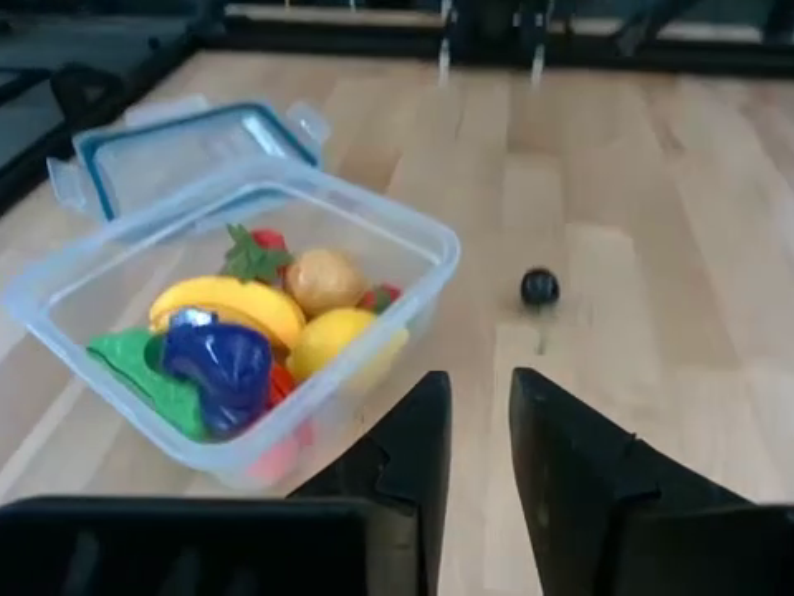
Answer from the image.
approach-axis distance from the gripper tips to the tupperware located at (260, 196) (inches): 10.9
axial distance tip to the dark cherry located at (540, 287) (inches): 8.5
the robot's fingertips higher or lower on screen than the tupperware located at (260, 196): lower
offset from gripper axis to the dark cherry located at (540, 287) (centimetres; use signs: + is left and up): [-6.2, -4.7]
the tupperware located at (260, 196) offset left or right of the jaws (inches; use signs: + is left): 4.8
